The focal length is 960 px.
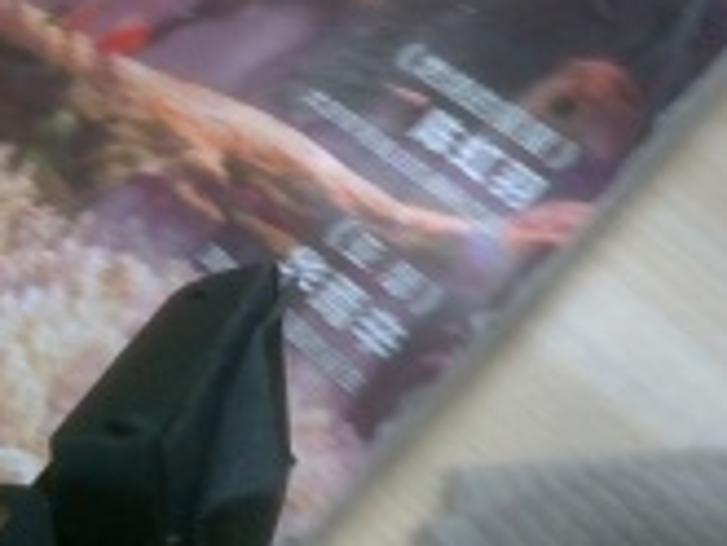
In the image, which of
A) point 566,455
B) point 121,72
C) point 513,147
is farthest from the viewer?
point 121,72

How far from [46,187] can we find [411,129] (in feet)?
0.22

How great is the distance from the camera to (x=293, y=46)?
0.18 meters

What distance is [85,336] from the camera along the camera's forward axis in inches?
6.52

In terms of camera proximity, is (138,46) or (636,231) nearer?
(636,231)

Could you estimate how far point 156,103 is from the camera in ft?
0.60

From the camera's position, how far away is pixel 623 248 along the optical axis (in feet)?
0.51

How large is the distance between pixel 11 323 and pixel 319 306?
0.05m

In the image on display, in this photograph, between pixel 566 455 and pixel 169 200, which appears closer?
pixel 566 455

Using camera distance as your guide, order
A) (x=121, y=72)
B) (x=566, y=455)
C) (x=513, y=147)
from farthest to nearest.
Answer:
1. (x=121, y=72)
2. (x=513, y=147)
3. (x=566, y=455)

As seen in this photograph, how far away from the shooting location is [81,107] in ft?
0.61

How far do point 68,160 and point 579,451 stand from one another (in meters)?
0.11

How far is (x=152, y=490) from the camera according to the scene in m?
0.07

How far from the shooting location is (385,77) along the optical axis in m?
0.17

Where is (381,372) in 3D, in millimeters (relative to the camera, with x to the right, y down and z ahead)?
(3, 16, 151)

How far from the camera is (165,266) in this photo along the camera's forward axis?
168 mm

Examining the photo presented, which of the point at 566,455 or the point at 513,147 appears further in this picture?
the point at 513,147

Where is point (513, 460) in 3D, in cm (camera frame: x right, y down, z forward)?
(2.3, 2.8, 14.3)

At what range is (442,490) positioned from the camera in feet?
0.47

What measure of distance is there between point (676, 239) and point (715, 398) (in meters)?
0.03

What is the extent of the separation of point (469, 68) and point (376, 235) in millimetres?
36

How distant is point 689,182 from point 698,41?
26mm

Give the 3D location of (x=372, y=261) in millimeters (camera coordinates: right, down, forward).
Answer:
(2, -2, 159)
